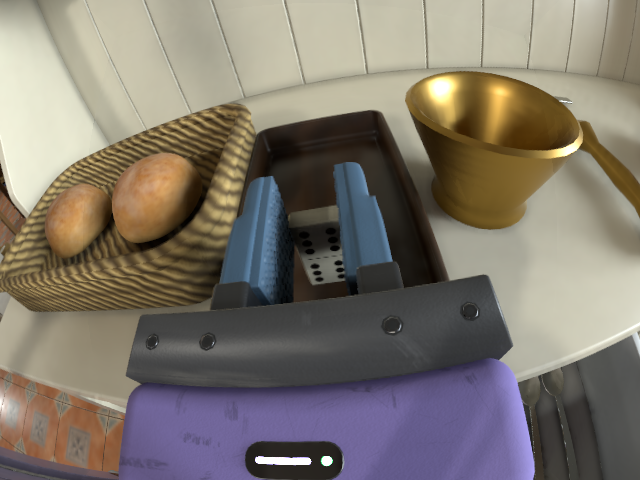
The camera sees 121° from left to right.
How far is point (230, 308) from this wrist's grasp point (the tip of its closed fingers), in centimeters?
6.6

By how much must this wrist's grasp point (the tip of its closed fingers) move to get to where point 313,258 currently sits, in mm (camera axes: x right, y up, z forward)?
(0, -25, 16)

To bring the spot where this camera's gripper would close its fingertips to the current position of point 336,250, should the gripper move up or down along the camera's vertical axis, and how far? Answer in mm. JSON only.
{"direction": "down", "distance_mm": 21}

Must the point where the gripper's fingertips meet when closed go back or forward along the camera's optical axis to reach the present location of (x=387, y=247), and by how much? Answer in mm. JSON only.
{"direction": "back", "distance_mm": 47}

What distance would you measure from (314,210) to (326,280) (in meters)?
0.045

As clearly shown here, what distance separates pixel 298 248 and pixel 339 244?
19 mm

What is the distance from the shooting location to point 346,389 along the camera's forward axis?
0.181 ft

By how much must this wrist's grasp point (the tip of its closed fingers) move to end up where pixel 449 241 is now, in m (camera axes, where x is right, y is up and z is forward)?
(0.089, -0.017, 0.057)

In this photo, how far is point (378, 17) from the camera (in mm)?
332

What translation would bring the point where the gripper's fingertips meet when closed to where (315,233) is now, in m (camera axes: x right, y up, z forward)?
(0.001, -0.013, 0.002)

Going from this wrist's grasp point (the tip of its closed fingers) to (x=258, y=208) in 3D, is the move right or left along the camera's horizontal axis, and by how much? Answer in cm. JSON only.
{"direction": "left", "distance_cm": 1.8}

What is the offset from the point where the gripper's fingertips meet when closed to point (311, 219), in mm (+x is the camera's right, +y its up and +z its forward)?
(0, -7, 0)

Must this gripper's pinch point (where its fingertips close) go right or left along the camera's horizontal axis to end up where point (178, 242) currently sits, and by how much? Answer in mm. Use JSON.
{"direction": "left", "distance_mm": 74}

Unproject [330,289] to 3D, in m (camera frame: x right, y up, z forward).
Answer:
(0.006, -0.029, 0.176)

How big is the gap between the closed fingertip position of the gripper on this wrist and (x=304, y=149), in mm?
165

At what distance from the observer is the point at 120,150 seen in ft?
0.966

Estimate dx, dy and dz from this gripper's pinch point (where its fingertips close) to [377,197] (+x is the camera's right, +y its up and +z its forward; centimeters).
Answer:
(4.6, 1.6, 8.8)

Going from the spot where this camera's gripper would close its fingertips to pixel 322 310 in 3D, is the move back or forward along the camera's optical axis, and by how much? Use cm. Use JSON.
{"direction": "back", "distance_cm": 6.3}

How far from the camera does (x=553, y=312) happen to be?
138mm

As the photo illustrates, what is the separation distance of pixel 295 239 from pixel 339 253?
0.023 metres
